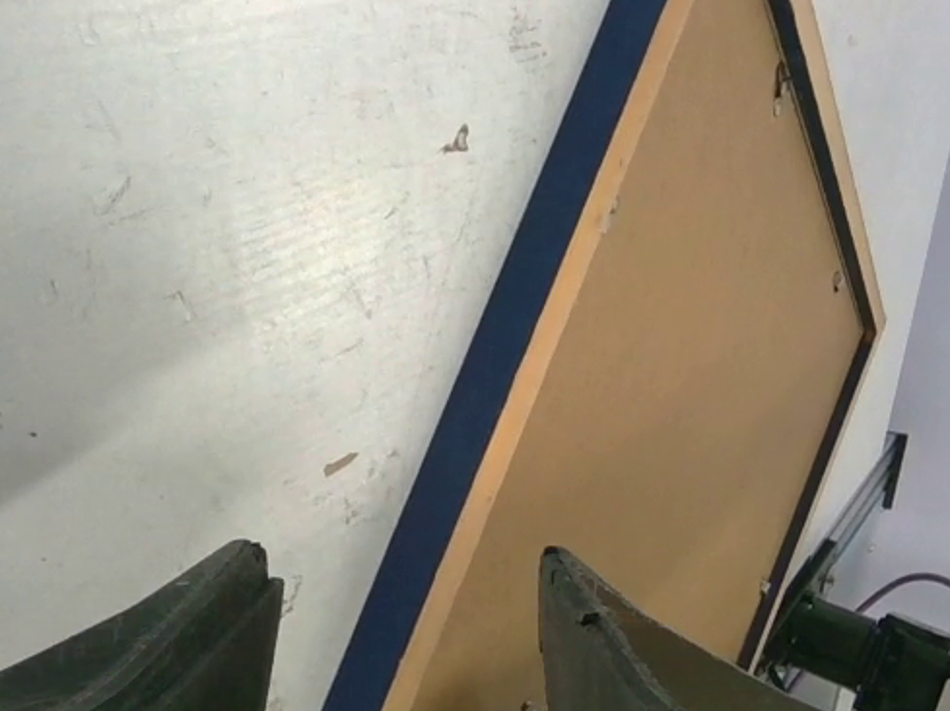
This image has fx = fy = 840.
**Question:** Side offset from my fingertips to the brown board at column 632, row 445 (mm)? Format: JSON Count right as positive.
**Answer:** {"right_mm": 87}

**Question:** What's the remaining forward stroke to the brown board (mm)? Format: JSON
**Answer:** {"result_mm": 148}

